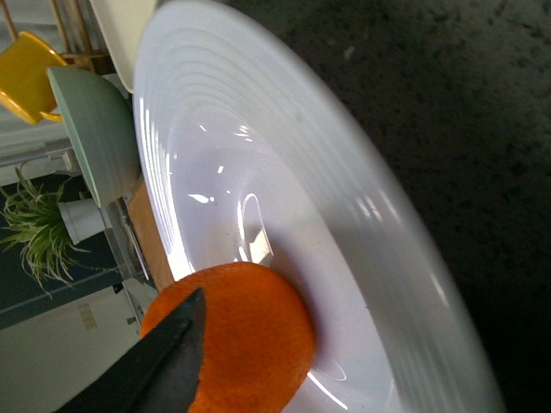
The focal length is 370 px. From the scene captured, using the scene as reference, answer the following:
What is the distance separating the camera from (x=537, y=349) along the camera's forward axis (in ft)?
0.240

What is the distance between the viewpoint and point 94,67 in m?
0.376

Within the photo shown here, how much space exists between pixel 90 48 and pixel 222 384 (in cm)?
41.5

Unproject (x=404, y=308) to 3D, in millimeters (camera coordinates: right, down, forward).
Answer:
(21, 17, 60)

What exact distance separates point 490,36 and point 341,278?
83mm

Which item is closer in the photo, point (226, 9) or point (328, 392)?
point (226, 9)

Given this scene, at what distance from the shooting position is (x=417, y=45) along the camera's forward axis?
7.5cm

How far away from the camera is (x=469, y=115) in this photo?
7.1 centimetres

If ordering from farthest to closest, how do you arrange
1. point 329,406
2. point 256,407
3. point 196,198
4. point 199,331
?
point 196,198 → point 329,406 → point 256,407 → point 199,331

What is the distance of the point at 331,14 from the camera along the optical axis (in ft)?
0.306

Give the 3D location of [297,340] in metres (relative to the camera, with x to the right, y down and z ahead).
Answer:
(0.009, 0.054, 0.146)

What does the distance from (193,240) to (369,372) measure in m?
0.121

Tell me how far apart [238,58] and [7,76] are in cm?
44.1

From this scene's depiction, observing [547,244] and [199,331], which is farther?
[199,331]

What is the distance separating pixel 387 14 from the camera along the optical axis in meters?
0.080

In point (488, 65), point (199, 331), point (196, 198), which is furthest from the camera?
point (196, 198)

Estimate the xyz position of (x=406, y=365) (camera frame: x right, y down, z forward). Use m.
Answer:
(0.023, 0.028, 0.065)

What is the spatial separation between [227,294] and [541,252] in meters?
0.107

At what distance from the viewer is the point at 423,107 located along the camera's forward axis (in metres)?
0.078

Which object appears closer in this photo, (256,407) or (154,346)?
(154,346)

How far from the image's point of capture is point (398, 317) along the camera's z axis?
0.062 meters

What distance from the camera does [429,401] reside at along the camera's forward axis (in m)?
0.062

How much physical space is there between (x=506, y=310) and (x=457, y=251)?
15 millimetres
